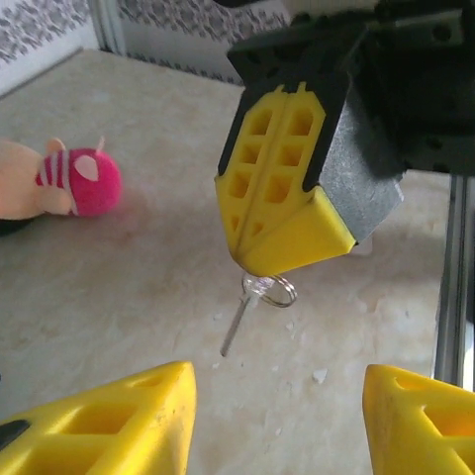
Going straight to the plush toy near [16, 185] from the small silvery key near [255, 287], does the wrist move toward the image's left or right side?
Left
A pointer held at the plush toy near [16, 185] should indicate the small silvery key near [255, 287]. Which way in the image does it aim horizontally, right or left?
Right
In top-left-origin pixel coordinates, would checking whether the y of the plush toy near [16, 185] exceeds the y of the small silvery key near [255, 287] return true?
No
